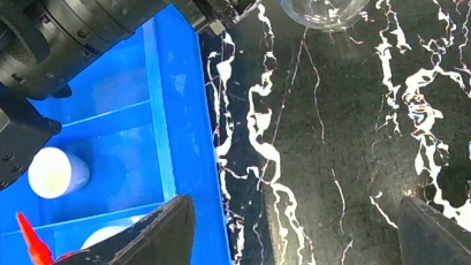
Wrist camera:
Input: Which border of the image, right or left, is nearer to the white cup at x=57, y=173?
Output: left
Input: If this image were displayed mirrored, would the white cup at x=57, y=173 show up on the left or right half?
Output: right
